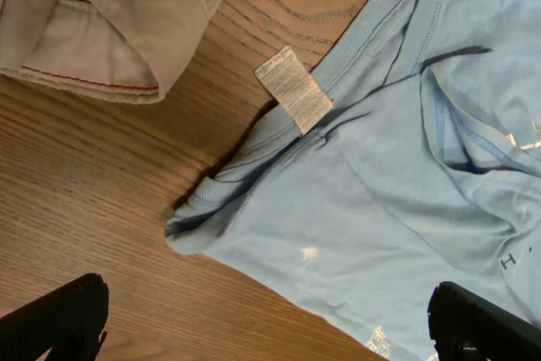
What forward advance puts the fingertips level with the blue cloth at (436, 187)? roughly 15.2 centimeters
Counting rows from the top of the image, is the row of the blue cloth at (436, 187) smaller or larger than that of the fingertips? smaller
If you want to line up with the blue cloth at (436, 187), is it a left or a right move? right
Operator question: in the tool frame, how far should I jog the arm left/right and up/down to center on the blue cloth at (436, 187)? right by 12.4 centimeters, down by 4.9 centimeters
